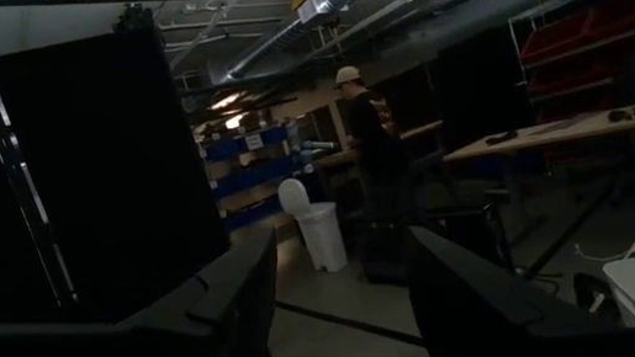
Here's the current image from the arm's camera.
In this picture, how far from the camera is the spot at (295, 85)?
(a) 48.7 ft
(b) 17.7 ft
(c) 29.4 ft
(b) 17.7 ft
Say how much deeper the spot at (405, 282) sits than the spot at (374, 347).
(a) 3.3 ft
(b) 2.2 ft
(b) 2.2 ft
How far does the camera sit from the spot at (360, 233)?
(a) 49.0 ft
(b) 22.6 ft
(c) 10.4 ft
(c) 10.4 ft
depth from camera for the spot at (98, 101)
(a) 8.5 ft
(b) 17.5 ft
(c) 36.1 ft
(d) 4.1 ft
(d) 4.1 ft
